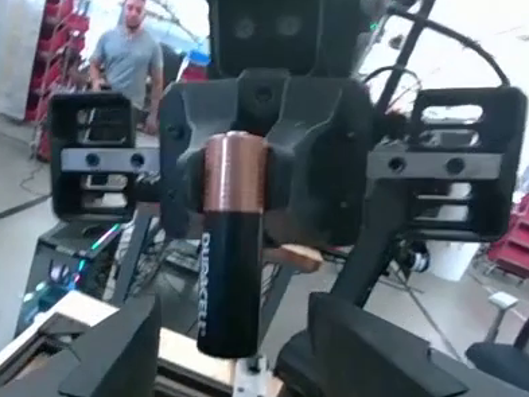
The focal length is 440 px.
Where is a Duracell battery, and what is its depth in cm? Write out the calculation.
Position in the image: (234, 151)
Edge pixels: (227, 357), (237, 132)
Size in the image = √((237 − 227)² + (357 − 132)²) = 225 px
True size ≈ 5.2 cm
Depth = focal length × true size / size in the image = 440 × 5.2 / 225 = 10.2 cm
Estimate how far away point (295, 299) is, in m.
3.44
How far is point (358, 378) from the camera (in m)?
0.08
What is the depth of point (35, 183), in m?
3.88
